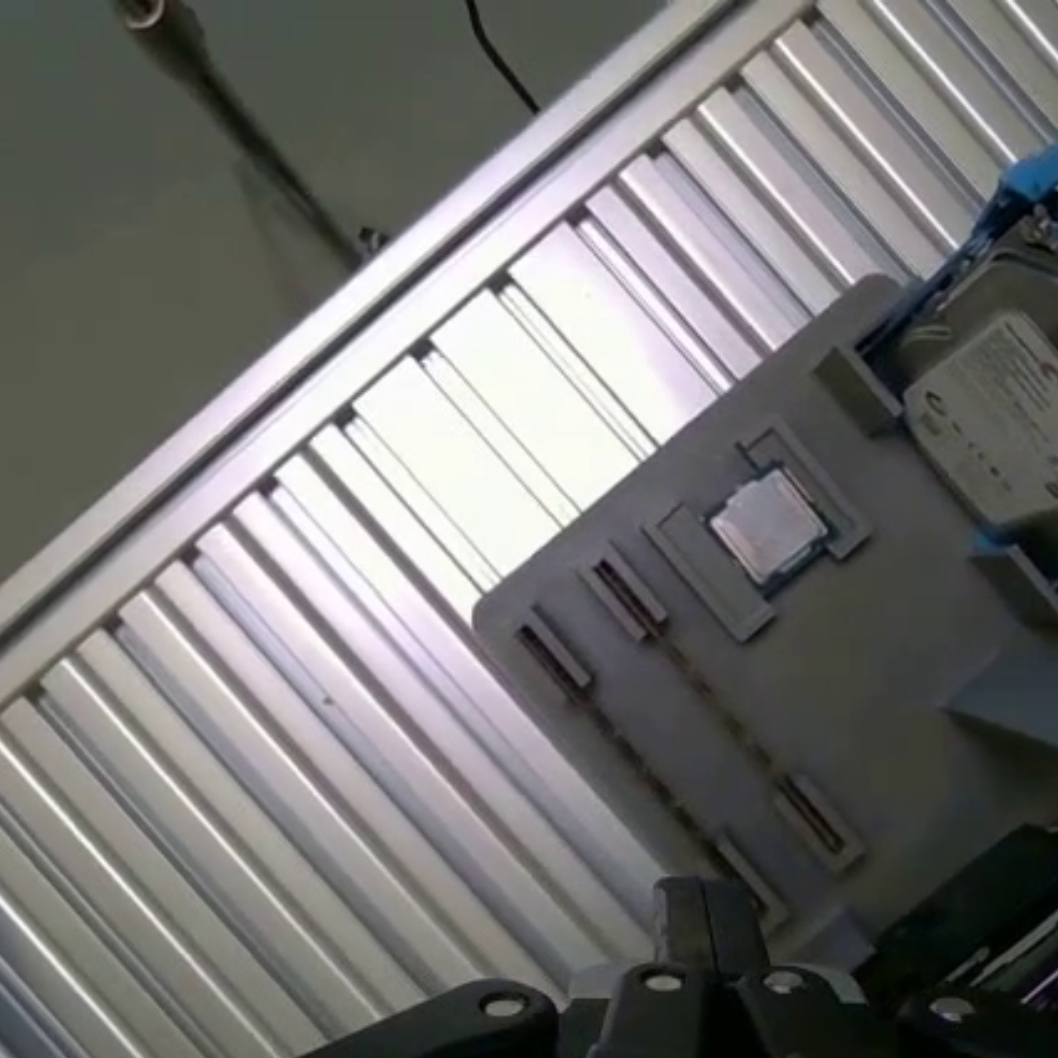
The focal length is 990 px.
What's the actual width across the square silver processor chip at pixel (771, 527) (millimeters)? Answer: About 33 mm
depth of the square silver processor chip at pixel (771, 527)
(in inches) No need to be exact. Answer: About 14 in
